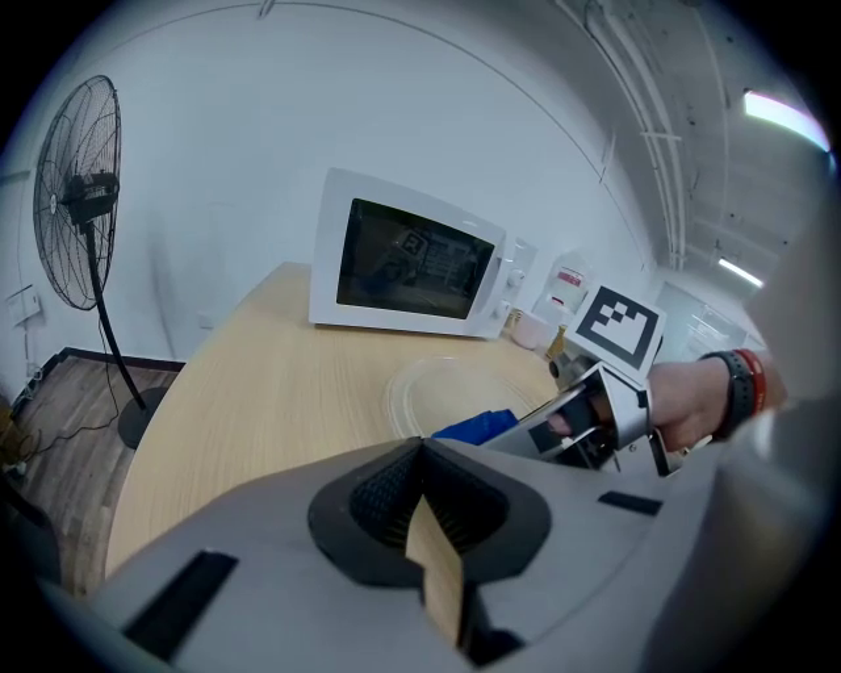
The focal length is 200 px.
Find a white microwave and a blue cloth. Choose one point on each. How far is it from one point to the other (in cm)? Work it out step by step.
White microwave: pixel (401, 258), depth ≈ 31.9 cm
Blue cloth: pixel (480, 429), depth ≈ 15.5 cm
Gap across the image ≈ 22.7 cm
Depth gap = 31.9 - 15.5 = 16.4 cm
Distance = √(gap across the image² + depth gap²) = √(22.7² + 16.4²) = 28.0 cm
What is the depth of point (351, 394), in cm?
22.7
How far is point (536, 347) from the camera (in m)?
0.600
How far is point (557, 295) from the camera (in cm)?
145.0
